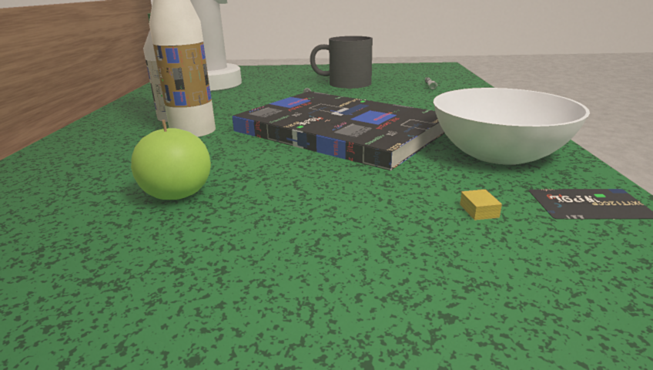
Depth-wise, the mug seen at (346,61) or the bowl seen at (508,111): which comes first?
the bowl
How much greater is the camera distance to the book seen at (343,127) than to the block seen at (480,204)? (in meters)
about 0.161 m
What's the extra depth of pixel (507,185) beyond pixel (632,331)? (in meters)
about 0.168 m
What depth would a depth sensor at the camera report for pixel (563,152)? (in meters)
about 0.474 m
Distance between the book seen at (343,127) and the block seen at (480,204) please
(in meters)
about 0.210 m
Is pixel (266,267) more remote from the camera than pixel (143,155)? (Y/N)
N
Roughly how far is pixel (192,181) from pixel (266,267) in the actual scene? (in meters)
about 0.122 m
